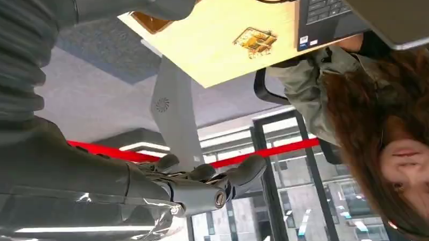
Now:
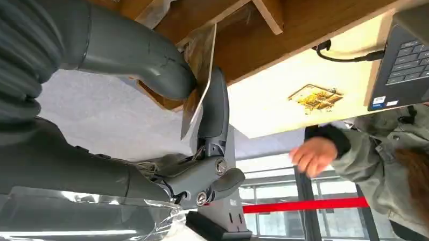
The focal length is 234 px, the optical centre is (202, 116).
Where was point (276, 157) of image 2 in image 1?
[233, 121]
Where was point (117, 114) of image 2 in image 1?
[69, 91]
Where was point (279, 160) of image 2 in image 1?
[236, 122]
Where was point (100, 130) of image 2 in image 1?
[52, 110]
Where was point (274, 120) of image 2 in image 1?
[225, 67]
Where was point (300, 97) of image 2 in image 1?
[243, 40]
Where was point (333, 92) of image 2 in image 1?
[269, 34]
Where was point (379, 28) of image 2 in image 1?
out of view
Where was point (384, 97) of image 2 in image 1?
[307, 37]
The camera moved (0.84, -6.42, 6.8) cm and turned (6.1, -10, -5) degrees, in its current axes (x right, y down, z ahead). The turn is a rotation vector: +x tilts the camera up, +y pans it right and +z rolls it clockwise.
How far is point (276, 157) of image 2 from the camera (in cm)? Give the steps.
In image 1: (233, 121)
Lens distortion: small
Corrected for the turn = (233, 121) rotated by (-6.1, 10, 5) degrees = (275, 151)
Parallax in y = 151 - 157 = -6 px, too small to triangulate
Depth: about 320.5 cm
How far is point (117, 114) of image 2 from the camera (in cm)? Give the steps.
In image 1: (69, 91)
Lens distortion: small
Corrected for the turn = (69, 91) rotated by (-6.1, 10, 5) degrees = (121, 108)
Parallax in y = 108 - 114 = -6 px, too small to triangulate
Depth: about 219.6 cm
